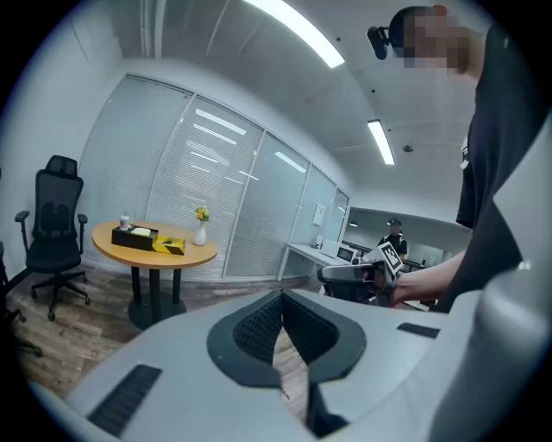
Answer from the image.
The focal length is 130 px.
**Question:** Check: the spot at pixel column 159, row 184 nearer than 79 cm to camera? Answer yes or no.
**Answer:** no

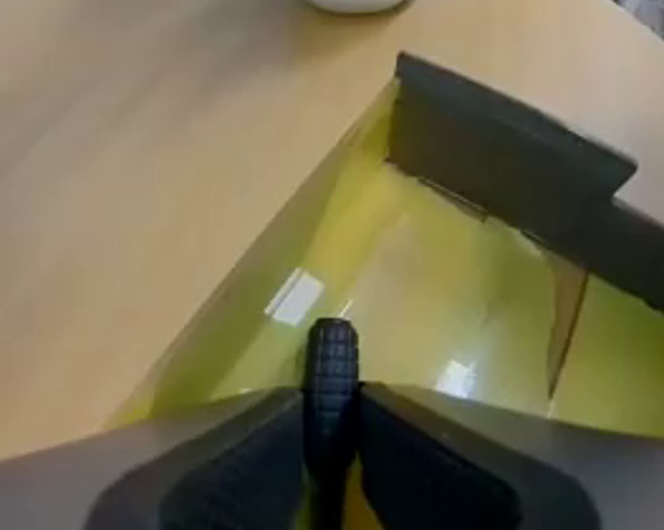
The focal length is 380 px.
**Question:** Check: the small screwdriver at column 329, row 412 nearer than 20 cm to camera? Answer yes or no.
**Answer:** yes

